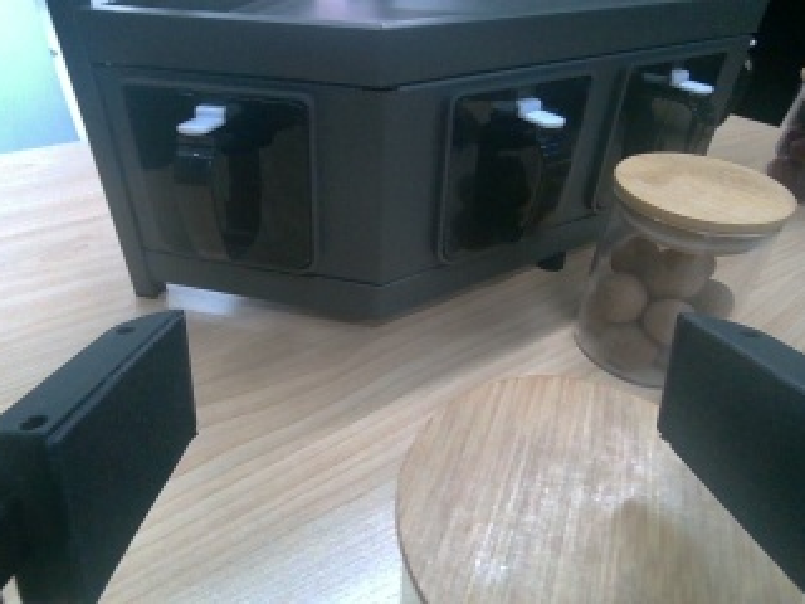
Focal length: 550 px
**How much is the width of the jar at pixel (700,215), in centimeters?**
5.8 cm or so.

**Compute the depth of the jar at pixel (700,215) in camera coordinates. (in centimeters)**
19.0 cm.

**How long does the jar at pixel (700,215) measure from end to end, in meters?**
Probably 0.095 m.

